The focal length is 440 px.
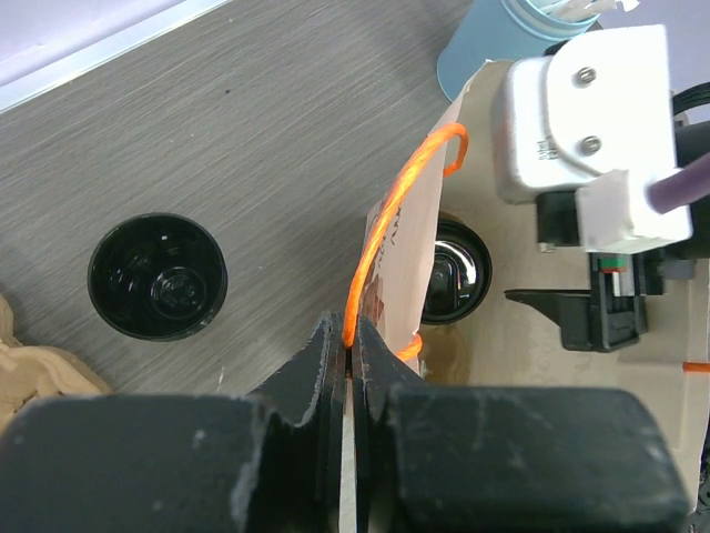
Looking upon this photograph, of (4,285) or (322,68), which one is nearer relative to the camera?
(4,285)

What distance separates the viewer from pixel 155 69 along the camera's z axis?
45.2 cm

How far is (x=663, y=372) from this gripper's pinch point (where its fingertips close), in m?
0.170

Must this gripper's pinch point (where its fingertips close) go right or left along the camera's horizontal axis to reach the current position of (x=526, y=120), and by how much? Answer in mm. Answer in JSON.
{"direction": "right", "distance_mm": 52}

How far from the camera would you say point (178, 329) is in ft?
1.089

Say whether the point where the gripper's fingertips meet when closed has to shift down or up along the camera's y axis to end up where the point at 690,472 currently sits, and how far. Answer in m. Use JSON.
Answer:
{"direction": "down", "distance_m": 0.072}

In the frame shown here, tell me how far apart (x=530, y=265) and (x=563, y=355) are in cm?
7.6

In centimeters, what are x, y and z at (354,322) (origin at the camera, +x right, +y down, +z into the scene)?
(0.0, 1.6, 13.0)

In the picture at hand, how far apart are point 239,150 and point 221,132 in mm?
26

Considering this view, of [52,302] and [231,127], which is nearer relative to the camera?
[52,302]

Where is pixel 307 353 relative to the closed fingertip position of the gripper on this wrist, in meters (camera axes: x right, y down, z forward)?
(-0.008, 0.002, -0.045)

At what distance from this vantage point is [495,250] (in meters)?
0.381

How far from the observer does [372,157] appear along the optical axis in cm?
48.6

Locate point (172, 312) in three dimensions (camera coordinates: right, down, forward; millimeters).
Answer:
(-161, 38, 381)

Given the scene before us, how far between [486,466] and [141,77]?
522 millimetres

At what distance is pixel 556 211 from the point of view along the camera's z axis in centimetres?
12.7

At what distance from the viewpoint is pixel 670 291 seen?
0.709 feet

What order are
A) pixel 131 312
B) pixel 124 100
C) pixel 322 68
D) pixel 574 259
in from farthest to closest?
pixel 322 68 → pixel 124 100 → pixel 131 312 → pixel 574 259

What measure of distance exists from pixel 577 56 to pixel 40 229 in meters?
0.451

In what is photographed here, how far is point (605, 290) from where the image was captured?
0.164 metres

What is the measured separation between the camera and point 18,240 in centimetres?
39.3

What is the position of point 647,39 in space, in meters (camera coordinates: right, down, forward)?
(0.081, -0.064, 0.120)

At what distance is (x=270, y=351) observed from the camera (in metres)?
0.422

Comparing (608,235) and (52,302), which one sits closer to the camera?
(608,235)

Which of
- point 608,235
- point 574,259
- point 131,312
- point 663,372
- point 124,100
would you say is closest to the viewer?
point 608,235

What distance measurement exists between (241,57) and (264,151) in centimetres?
11.4

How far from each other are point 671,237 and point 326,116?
42.5 centimetres
